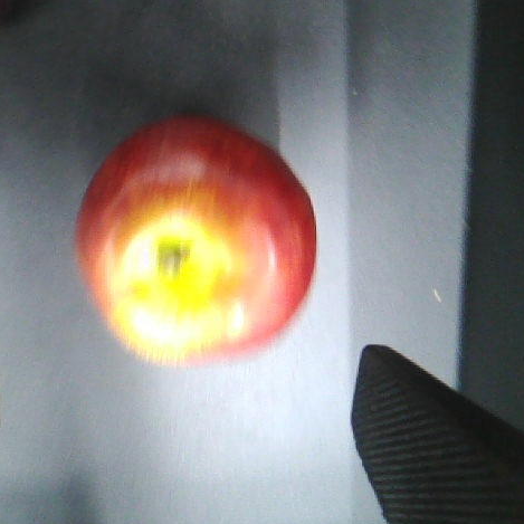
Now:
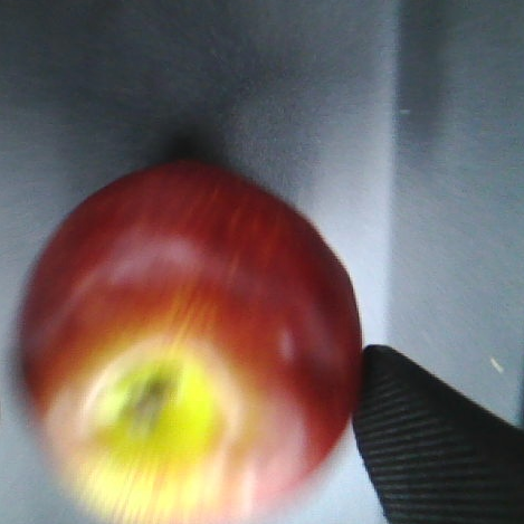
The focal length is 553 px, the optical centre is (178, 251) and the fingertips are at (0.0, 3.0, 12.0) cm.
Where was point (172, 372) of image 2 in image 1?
[186, 240]
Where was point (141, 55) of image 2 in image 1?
[158, 50]
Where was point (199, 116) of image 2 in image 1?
[201, 97]
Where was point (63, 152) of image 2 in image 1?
[99, 124]
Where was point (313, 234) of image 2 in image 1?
[279, 159]
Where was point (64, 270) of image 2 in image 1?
[112, 177]
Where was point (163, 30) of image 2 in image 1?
[175, 32]
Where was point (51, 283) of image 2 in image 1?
[104, 186]
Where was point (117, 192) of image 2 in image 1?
[146, 131]
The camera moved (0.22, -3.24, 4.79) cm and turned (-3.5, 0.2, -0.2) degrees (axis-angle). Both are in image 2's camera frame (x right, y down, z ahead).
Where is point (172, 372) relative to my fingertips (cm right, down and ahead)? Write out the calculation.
In image 1: (186, 240)
Lens distortion: small
Corrected for the turn = (186, 240) rotated by (3.5, -0.2, 0.2) degrees = (184, 206)
Disparity in y = 206 - 372 = -166 px
Pixels from centre = 206 - 251 = -45 px
Depth = (focal length * move down - pixels from centre * move ahead) / disparity = (553 * (-3.24) - (-45) * 4.79) / (-166) = (-1791.72 - (-215.55)) / (-166) = -1576.17 / (-166) = 9.5 cm
Right of the camera = (x - centre x) * depth / focal length = (172 - 178) * 9.5 / 553 = -0.1 cm
Down from the camera = (y - centre y) * depth / focal length = (372 - 251) * 9.5 / 553 = 2.1 cm
Offset = (right, down, depth) - fingertips = (-0.1, 2.1, 9.5) - (0.0, 3.0, 12.0) = (-0.1, -0.9, -2.5) cm
Between the fingers? maybe
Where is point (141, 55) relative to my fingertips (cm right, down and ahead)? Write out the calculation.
In image 1: (158, 50)
Lens distortion: small
Corrected for the turn = (158, 50) rotated by (3.5, -0.2, 0.2) degrees = (156, 11)
Disparity in y = 11 - 55 = -44 px
Pixels from centre = 11 - 251 = -240 px
Depth = (focal length * move down - pixels from centre * move ahead) / disparity = (553 * (-3.24) - (-240) * 4.79) / (-44) = (-1791.72 - (-1149.6)) / (-44) = -642.12 / (-44) = 14.6 cm
Right of the camera = (x - centre x) * depth / focal length = (141 - 178) * 14.6 / 553 = -1.0 cm
Down from the camera = (y - centre y) * depth / focal length = (55 - 251) * 14.6 / 553 = -5.2 cm
Offset = (right, down, depth) - fingertips = (-1.0, -5.2, 14.6) - (0.0, 3.0, 12.0) = (-1.0, -8.2, 2.6) cm
Between the fingers? no
